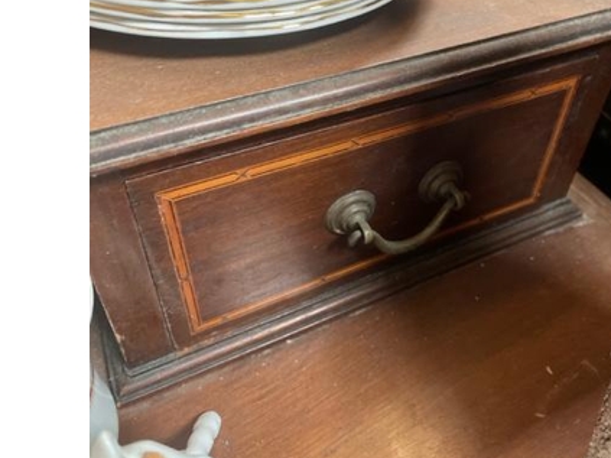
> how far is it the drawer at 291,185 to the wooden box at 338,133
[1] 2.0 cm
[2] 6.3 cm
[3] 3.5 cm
3
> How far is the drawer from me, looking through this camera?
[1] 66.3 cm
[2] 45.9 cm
2
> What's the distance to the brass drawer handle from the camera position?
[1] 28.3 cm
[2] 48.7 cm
2
